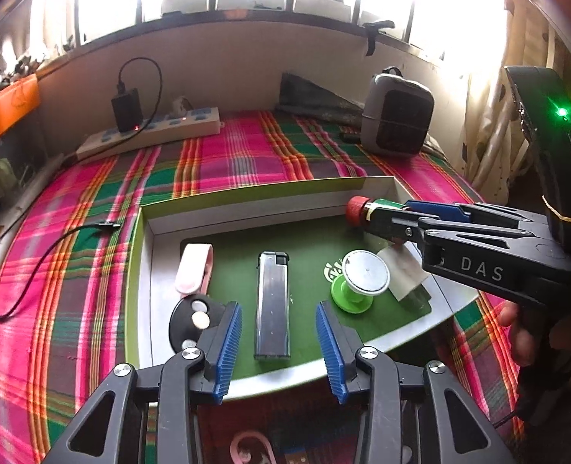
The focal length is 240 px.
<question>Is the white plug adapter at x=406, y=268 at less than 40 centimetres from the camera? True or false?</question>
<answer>True.</answer>
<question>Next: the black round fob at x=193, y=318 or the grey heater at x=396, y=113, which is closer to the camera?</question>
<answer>The black round fob.</answer>
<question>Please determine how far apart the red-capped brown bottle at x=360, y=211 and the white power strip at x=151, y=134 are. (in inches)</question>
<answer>12.4 inches.</answer>
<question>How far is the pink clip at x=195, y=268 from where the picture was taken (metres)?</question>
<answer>0.141 metres.</answer>
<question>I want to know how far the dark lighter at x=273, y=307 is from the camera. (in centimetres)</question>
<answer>14.3 centimetres.</answer>
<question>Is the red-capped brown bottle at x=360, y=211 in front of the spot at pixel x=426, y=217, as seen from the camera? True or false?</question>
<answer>False.</answer>
